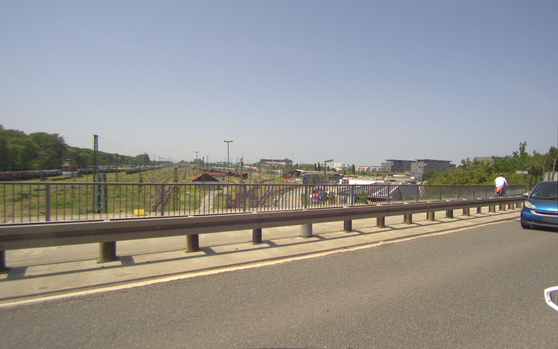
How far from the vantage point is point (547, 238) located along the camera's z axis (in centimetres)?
741

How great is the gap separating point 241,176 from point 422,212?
167ft

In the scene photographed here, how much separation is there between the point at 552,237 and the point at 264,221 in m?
7.59

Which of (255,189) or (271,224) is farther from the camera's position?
(255,189)

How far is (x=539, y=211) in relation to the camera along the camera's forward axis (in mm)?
9344

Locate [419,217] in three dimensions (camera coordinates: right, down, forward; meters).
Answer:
(4.61, 1.32, 9.51)

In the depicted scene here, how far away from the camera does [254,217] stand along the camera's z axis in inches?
222

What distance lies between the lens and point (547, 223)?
9926 mm

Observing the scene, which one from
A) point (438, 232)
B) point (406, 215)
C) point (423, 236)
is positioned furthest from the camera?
point (406, 215)

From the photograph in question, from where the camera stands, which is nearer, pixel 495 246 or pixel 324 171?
pixel 495 246

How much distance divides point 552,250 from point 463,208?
16.8 ft

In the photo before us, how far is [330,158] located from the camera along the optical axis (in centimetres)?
2472

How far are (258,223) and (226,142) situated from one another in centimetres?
2883

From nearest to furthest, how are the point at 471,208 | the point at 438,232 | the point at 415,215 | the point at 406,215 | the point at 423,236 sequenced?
the point at 423,236 < the point at 438,232 < the point at 406,215 < the point at 415,215 < the point at 471,208

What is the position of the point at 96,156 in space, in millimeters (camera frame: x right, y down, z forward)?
(-33074, -3496, 51136)

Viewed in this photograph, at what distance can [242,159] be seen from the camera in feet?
197

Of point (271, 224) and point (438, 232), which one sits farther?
point (438, 232)

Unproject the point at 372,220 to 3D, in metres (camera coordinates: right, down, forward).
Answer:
(2.78, 1.29, 8.76)

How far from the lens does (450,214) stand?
1061cm

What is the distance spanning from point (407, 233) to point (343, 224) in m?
1.75

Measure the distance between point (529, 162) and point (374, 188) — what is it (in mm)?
58555

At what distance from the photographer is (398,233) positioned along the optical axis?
7.36 meters

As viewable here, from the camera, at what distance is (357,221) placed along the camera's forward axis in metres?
8.39
